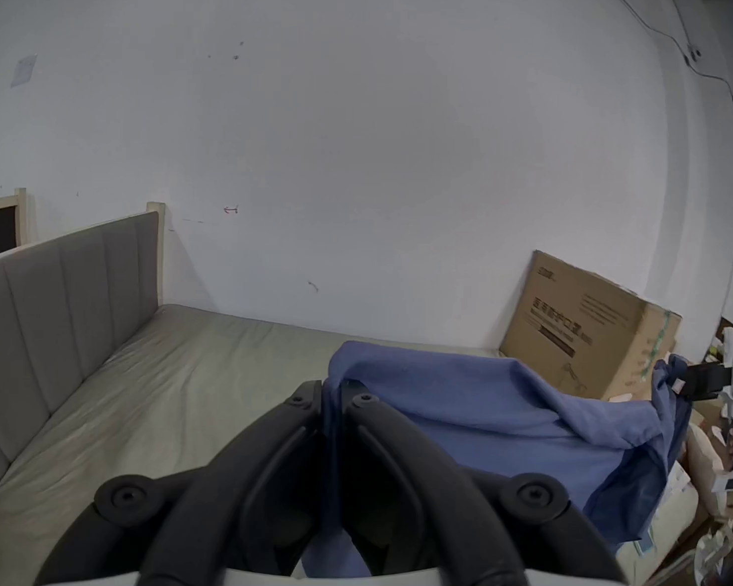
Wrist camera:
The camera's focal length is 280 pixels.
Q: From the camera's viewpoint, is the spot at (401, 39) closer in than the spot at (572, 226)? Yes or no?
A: yes
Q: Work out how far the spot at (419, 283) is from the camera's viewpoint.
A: The camera is 43.0 in from the spot at (419, 283).
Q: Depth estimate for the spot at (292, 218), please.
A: 35.9 in or so.
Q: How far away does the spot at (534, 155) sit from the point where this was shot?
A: 38.9 in from the camera.
